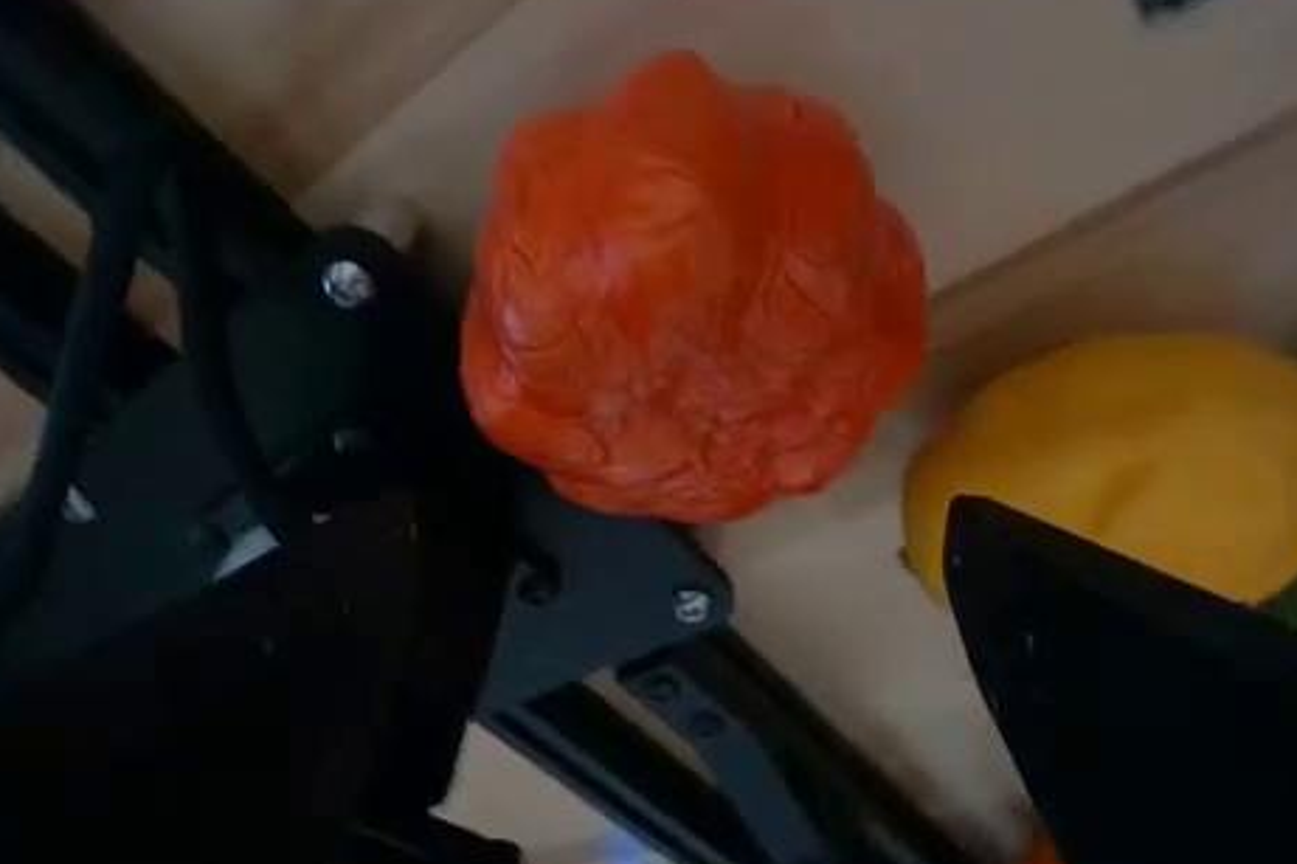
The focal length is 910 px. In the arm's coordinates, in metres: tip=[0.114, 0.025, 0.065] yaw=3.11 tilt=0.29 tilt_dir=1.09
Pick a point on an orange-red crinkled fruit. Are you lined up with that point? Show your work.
Orange-red crinkled fruit: pixel (687, 288)
Spot straight below the gripper: (706, 400)
Error right in the image: about -0.004 m
Error up in the image: about 0.020 m
Image right, in the arm's axes = (cos(yaw), sin(yaw)) = (cos(3.11), sin(3.11)) = (-1.000, 0.032)
Image up, in the arm's axes = (-sin(yaw), cos(yaw)) = (-0.032, -1.000)
Move = error right * image right + error up * image up = -0.004 * (-1.000, 0.032) + 0.020 * (-0.032, -1.000) = (0.003, -0.020) m
New position = tip + move = (0.114, 0.025) + (0.003, -0.020) = (0.117, 0.005) m
Length of the move = sqrt(0.003^2 + (-0.020)^2) = 0.02022 m
Lined up (within 0.02 m)? 0.02022 >= 0.02, so no
